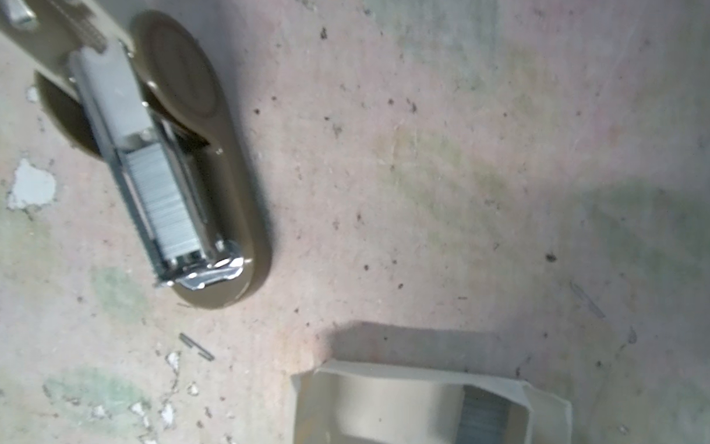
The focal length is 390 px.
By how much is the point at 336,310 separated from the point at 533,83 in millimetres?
77

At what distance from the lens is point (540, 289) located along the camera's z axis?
0.10 metres

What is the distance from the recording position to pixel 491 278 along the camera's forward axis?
99mm

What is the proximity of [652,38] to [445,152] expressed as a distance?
0.184ft

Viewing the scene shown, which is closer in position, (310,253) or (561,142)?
(561,142)

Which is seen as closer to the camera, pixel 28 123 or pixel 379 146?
pixel 379 146

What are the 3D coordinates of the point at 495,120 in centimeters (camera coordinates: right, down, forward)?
(3.7, -2.4, 9.8)

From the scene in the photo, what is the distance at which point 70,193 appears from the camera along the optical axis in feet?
0.45

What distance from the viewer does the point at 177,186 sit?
4.09 inches

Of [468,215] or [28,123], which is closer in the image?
[468,215]

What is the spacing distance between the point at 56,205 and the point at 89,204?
0.01 meters

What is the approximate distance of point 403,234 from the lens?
106 millimetres

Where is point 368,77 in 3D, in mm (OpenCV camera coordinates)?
(5, -35, 107)

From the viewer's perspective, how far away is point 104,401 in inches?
5.37

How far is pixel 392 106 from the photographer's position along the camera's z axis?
10.6 cm

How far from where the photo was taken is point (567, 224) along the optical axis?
93 mm

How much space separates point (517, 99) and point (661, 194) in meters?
0.04

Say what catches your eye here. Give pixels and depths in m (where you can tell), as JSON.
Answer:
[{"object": "small cream cardboard tray", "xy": [386, 416]}, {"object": "tan stapler", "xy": [205, 137], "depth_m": 0.108}]
